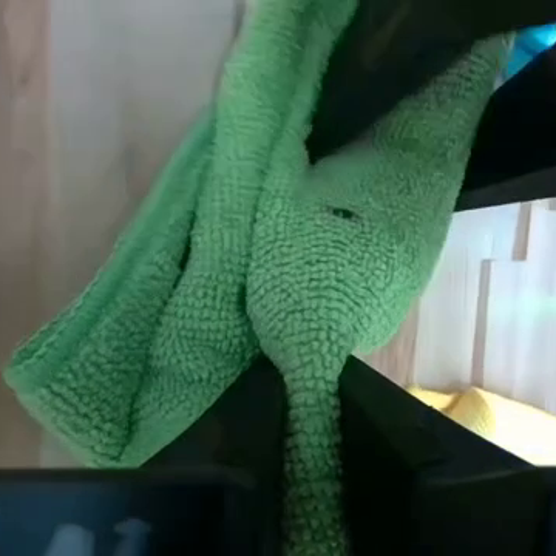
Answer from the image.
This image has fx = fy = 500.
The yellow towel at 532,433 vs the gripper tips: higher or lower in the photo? The yellow towel at 532,433 is lower in the photo.
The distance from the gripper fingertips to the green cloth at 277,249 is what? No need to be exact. Around 1 inch, I'd say.
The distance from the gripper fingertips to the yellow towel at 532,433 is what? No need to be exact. Around 7 inches, I'd say.
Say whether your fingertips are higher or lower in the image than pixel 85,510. In the image, the fingertips appear higher than pixel 85,510.
